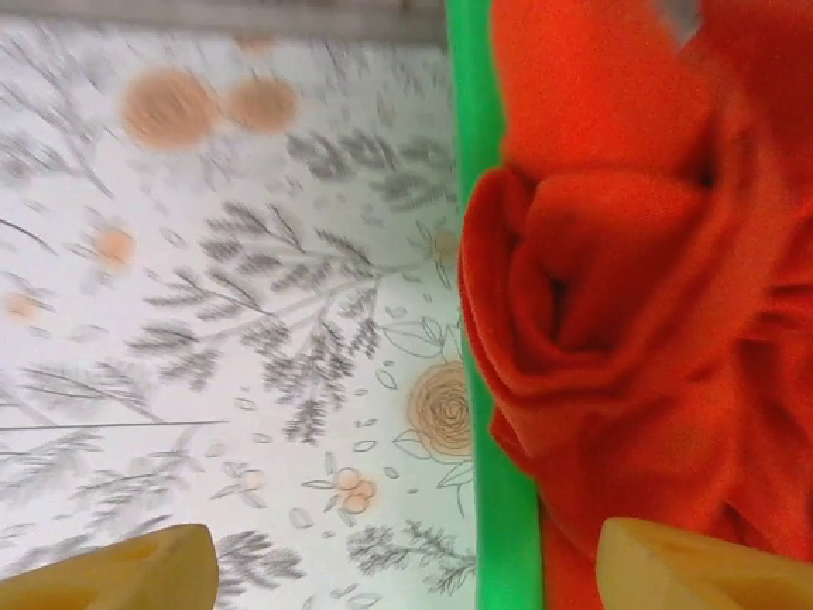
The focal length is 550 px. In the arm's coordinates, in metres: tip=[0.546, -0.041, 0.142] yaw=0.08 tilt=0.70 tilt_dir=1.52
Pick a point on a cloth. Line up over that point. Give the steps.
Cloth: at (655, 247)
Going straight down, the gripper lands at: (370, 511)
Gap right in the picture: about 0.048 m
Gap up in the picture: about 0.053 m
Picture right, in the arm's axes = (cos(yaw), sin(yaw)) = (cos(0.08), sin(0.08)) = (0.997, 0.080)
Picture up, in the arm's axes = (-sin(yaw), cos(yaw)) = (-0.080, 0.997)
Move = gap right * picture right + gap up * picture up = 0.048 * (0.997, 0.080) + 0.053 * (-0.080, 0.997) = (0.044, 0.057) m
Target = tip + move = (0.546, -0.041) + (0.044, 0.057) = (0.590, 0.016) m
Length of the move = sqrt(0.044^2 + 0.057^2) = 0.072 m
Lined up before the move (within 0.02 m)? 0.072 >= 0.02, so no
